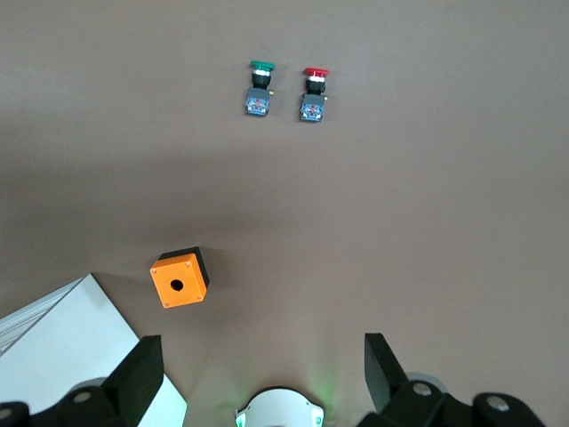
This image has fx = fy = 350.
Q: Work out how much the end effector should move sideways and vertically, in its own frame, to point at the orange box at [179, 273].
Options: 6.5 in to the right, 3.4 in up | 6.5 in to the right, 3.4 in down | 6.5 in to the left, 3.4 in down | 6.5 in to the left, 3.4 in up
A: 6.5 in to the left, 3.4 in down
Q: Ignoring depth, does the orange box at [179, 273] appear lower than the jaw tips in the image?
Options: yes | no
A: no
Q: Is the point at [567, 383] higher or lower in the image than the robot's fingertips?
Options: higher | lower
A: lower
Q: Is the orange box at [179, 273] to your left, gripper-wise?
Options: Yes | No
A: Yes
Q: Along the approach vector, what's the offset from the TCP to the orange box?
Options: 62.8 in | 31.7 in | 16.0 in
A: 16.0 in
